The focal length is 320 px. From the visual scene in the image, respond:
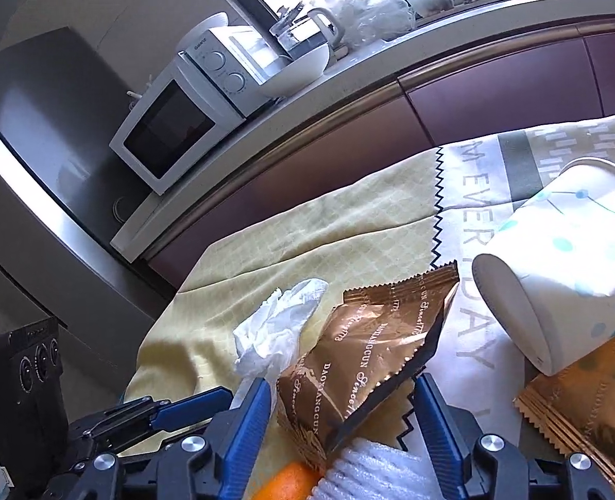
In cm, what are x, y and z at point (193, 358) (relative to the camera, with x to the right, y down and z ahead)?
(-9.9, 8.8, 24.6)

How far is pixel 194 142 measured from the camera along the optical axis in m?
0.756

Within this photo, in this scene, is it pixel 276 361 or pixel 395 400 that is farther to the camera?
pixel 276 361

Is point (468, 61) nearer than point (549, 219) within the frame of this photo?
No

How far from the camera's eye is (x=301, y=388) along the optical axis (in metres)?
0.130

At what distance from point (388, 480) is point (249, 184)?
0.555 metres

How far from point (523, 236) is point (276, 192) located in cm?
52.5

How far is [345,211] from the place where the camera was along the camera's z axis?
269mm

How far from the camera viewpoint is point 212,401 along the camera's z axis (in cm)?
18.7

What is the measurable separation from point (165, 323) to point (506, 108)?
589mm

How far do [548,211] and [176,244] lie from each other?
735 mm

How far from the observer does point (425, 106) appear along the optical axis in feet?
1.432

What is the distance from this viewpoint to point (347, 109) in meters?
0.469

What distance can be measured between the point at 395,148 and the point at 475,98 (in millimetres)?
161

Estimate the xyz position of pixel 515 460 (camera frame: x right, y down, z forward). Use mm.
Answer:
(53, 52, 54)

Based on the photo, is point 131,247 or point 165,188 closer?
point 131,247

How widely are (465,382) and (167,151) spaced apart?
88.3 cm

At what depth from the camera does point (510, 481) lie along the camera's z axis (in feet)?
0.157

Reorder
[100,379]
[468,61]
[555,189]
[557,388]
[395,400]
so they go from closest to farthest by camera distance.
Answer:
[557,388] < [555,189] < [395,400] < [468,61] < [100,379]

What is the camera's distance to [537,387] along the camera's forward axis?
0.287 ft

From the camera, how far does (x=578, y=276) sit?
2.60 inches

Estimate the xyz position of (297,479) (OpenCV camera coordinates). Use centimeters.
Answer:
(-0.7, 9.7, 11.0)

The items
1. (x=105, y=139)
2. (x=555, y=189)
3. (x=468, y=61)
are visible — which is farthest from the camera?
(x=105, y=139)
